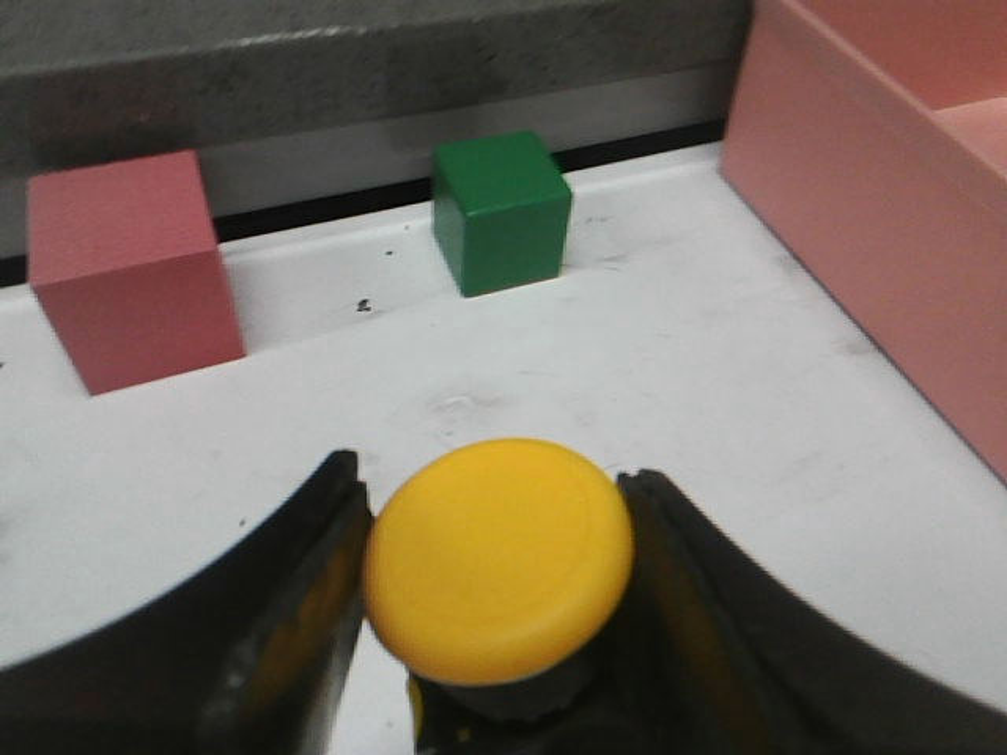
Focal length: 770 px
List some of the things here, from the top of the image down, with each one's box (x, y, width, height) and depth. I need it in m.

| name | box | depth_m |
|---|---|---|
| pink box | [722, 0, 285, 480] | 0.307 |
| green block | [433, 132, 140, 165] | 0.316 |
| pink box | [27, 151, 217, 242] | 0.265 |

